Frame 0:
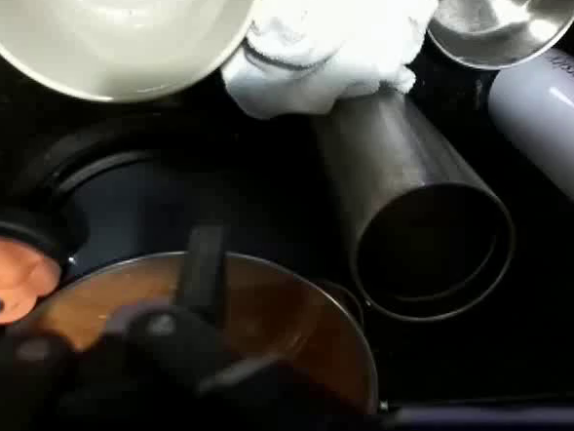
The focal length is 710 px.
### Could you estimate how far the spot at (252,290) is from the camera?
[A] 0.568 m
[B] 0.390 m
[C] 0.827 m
B

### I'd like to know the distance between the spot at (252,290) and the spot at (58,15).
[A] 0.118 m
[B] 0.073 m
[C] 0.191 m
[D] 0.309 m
C

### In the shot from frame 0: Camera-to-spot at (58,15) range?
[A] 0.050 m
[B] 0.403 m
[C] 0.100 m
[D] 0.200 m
B

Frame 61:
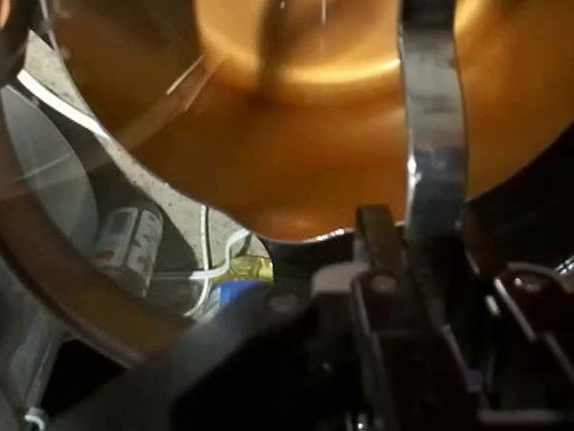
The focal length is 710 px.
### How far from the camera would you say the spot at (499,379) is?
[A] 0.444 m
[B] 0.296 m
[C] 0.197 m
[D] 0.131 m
D

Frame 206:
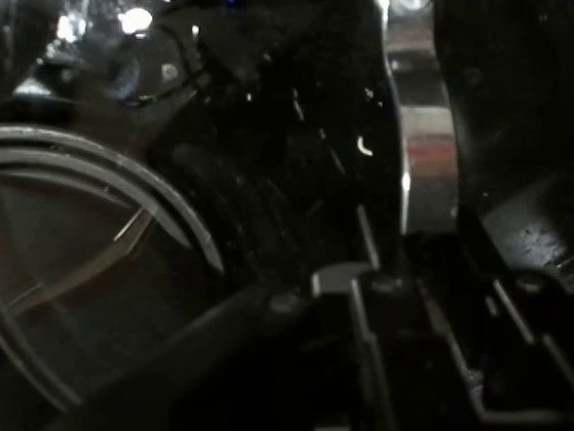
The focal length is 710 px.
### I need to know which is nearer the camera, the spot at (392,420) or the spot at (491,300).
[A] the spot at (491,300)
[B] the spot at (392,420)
B

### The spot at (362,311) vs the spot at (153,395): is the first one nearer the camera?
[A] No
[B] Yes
A

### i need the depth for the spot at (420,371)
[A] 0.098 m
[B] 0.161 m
A

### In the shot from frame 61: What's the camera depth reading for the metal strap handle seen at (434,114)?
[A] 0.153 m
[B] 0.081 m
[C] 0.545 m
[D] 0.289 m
A

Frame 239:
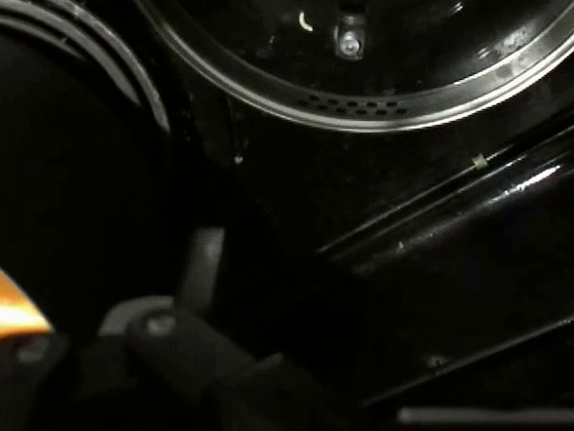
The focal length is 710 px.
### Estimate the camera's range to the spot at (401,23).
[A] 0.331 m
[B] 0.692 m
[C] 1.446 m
A

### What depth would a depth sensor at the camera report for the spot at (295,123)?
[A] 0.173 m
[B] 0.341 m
B

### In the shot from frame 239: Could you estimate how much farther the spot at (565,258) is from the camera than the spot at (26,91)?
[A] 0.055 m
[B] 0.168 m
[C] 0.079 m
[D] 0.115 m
C

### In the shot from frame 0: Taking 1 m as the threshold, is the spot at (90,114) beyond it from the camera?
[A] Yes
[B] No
B

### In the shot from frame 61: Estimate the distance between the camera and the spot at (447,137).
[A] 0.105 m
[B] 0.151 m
B

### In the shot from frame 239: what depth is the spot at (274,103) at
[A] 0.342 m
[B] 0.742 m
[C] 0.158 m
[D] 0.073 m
A

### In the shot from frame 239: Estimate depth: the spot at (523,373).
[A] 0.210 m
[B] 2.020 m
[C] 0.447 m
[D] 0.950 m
C

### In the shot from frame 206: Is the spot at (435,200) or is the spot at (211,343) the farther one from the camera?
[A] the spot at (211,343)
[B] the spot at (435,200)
B

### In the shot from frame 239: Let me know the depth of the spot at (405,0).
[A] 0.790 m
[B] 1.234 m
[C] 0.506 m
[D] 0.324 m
D

